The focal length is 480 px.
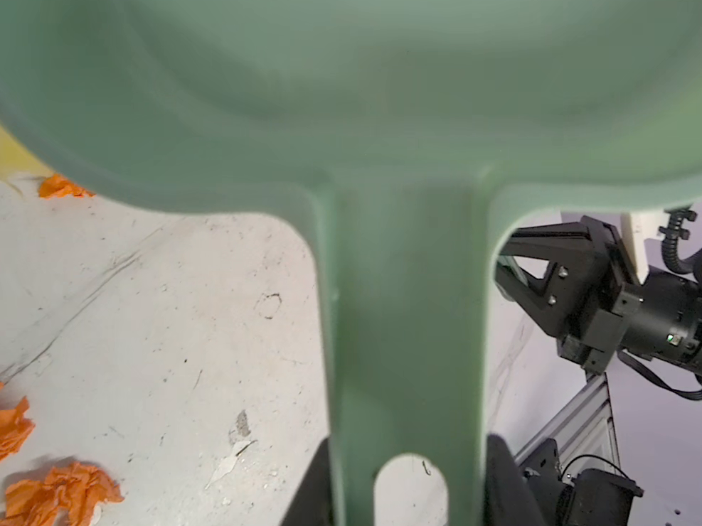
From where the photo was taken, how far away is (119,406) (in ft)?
1.142

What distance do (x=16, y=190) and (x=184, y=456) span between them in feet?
0.642

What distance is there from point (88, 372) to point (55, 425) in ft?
0.098

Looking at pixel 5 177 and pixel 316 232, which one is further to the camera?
pixel 5 177

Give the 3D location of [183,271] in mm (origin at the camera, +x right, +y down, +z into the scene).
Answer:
(-118, 3, 372)

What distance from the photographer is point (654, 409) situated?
790mm

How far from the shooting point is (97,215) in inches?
13.31

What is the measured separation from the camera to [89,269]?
336mm

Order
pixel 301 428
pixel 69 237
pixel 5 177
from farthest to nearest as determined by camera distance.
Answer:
1. pixel 301 428
2. pixel 69 237
3. pixel 5 177

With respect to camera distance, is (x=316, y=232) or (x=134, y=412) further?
(x=134, y=412)

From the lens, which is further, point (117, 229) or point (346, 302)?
point (117, 229)

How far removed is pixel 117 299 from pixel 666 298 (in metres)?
0.363

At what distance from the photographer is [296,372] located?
43.2cm

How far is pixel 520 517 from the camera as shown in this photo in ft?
0.222

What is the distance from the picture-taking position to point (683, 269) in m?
0.318

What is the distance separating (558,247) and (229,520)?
11.87 inches

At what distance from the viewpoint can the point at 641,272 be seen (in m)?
0.298

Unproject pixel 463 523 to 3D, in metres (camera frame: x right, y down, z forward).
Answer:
(0.017, 0.035, 0.074)

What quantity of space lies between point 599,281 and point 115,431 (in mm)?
327

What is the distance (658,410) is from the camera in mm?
786

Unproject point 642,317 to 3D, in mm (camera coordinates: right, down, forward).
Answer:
(194, 34, 304)

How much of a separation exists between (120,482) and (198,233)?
0.156 meters

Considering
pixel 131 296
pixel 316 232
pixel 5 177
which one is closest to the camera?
pixel 316 232
